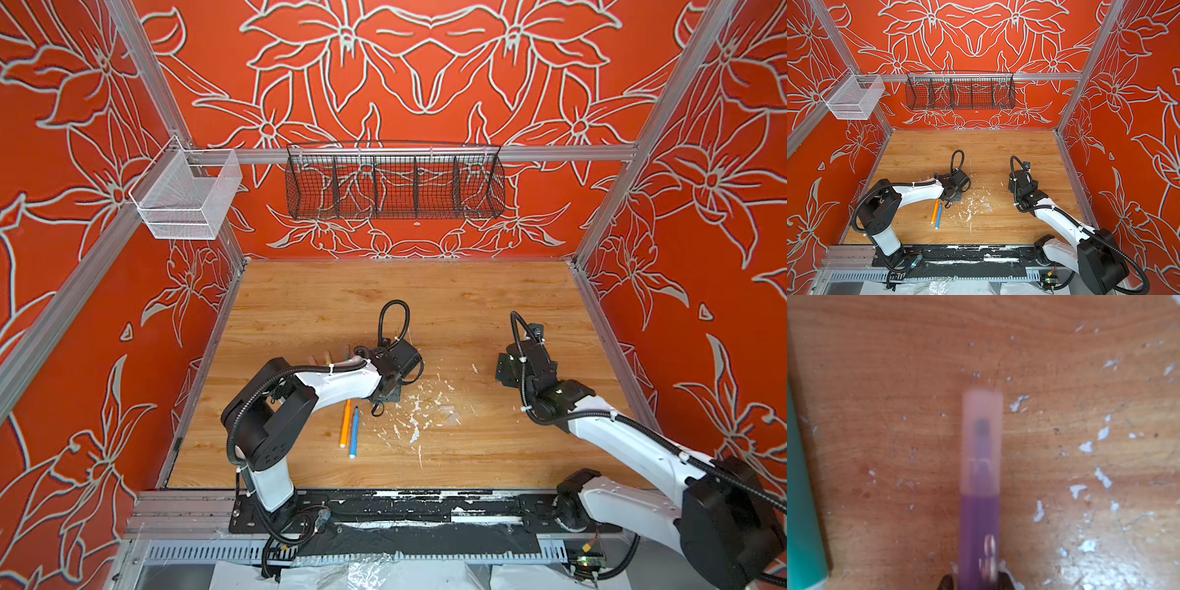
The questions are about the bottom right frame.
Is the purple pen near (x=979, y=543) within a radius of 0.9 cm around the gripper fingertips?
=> no
